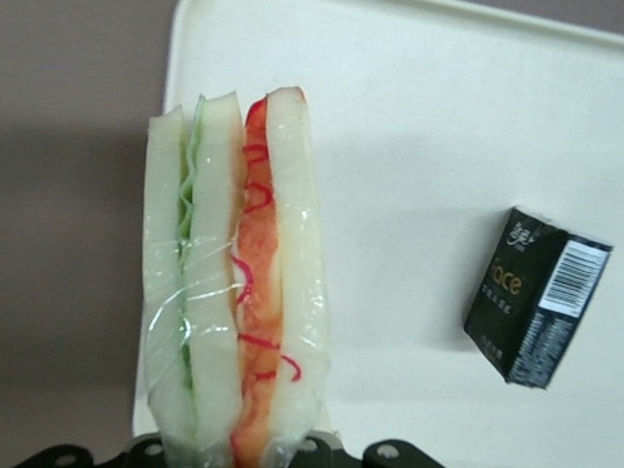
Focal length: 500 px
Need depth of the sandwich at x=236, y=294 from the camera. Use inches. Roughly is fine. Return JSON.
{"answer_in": 4}
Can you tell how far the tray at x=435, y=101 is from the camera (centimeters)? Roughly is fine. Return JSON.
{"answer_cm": 25}
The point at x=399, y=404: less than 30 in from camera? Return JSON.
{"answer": true}
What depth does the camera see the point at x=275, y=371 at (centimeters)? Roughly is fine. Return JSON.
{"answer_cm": 11}
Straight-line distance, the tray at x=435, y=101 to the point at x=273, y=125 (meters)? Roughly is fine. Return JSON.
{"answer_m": 0.15}
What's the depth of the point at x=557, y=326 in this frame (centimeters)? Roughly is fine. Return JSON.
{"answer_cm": 23}
